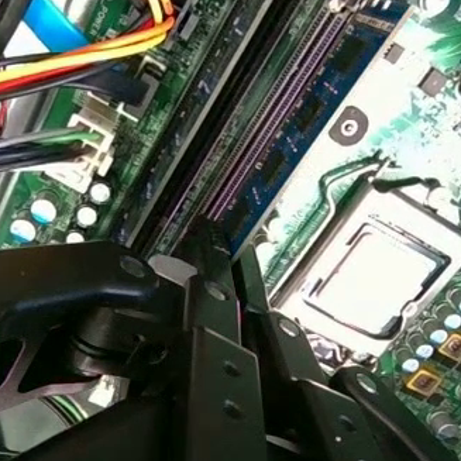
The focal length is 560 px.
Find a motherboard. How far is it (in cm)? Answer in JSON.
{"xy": [384, 127], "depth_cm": 16.6}
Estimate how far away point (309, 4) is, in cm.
14.6
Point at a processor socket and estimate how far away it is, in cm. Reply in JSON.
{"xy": [388, 254], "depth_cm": 18.3}
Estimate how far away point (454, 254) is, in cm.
18.3
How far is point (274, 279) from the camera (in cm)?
19.0
